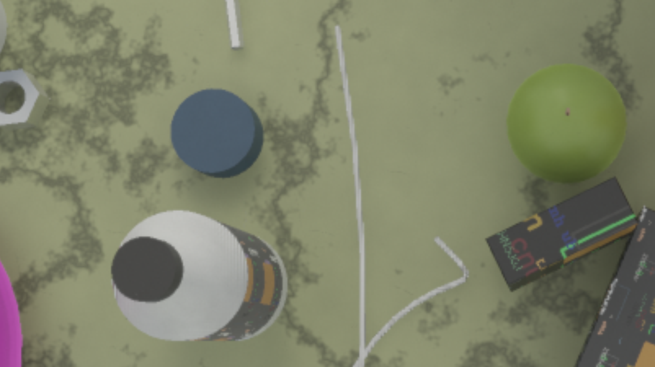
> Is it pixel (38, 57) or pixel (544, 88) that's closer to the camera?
pixel (544, 88)
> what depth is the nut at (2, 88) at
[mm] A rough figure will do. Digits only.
770
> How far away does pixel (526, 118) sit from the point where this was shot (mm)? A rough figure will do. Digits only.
667
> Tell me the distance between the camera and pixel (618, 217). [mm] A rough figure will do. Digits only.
625
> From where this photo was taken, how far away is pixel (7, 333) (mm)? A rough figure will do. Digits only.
738
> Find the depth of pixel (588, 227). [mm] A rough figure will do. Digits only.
627
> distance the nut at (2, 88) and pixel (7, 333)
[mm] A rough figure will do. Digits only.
148
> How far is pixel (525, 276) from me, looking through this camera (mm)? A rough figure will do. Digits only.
630
